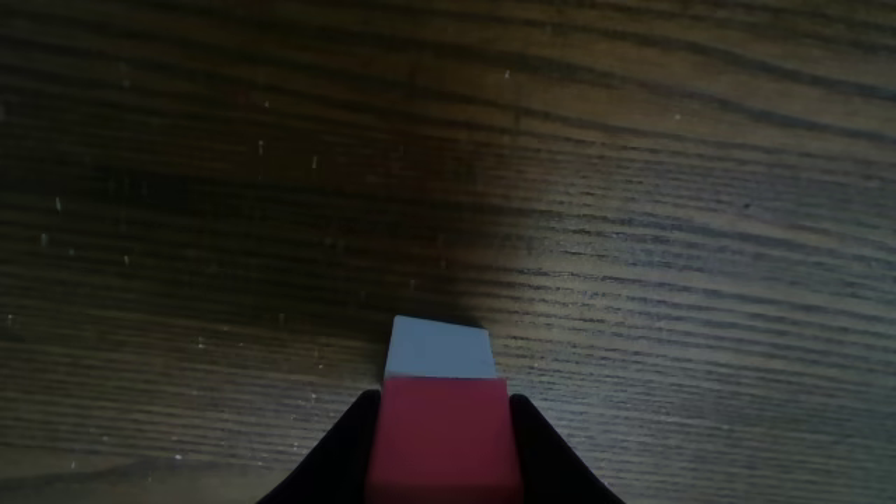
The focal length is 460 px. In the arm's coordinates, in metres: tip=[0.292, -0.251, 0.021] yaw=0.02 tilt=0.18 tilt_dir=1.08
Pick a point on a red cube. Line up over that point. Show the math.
Red cube: pixel (443, 455)
Going straight down, the gripper lands at: (436, 347)
Error right in the picture: about 0.000 m
Error up in the picture: about 0.011 m (as if seen from straight overhead; perspective puts the point's pixel below the landing spot)
Picture right, in the arm's axes = (cos(yaw), sin(yaw)) = (cos(0.02), sin(0.02)) = (1.000, 0.020)
Picture up, in the arm's axes = (-sin(yaw), cos(yaw)) = (-0.020, 1.000)
Move = error right * picture right + error up * picture up = 0.000 * (1.000, 0.020) + 0.011 * (-0.020, 1.000) = (0.000, 0.011) m
Goal = tip + move = (0.292, -0.251) + (0.000, 0.011) = (0.292, -0.240) m
Length of the move = sqrt(0.000^2 + 0.011^2) = 0.011 m
Already lined up (within 0.02 m)? 0.011 < 0.02, so yes
